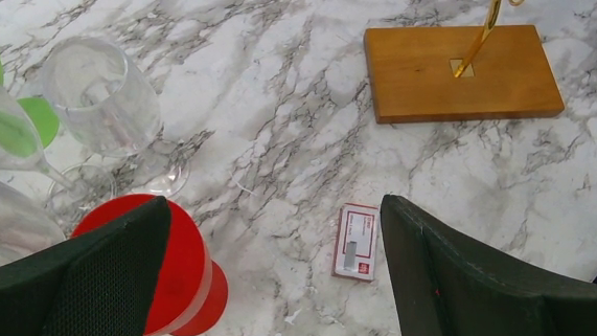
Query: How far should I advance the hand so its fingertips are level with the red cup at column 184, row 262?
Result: 2.2 cm
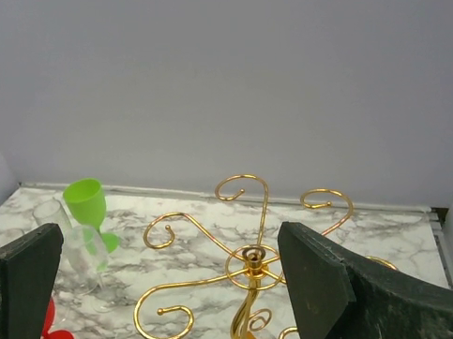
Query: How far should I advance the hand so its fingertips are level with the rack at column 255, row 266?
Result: 8.0 cm
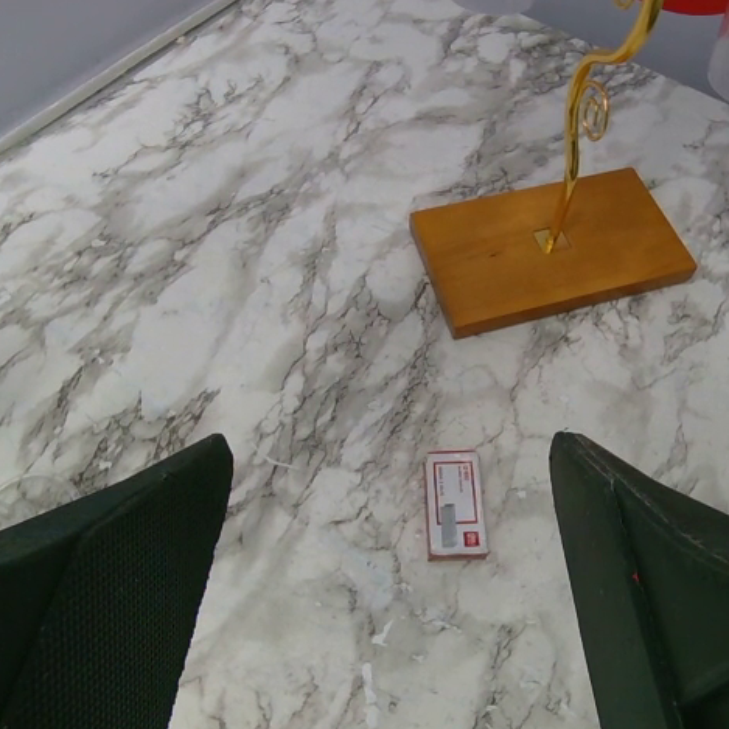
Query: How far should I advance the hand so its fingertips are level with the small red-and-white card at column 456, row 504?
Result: 10.8 cm
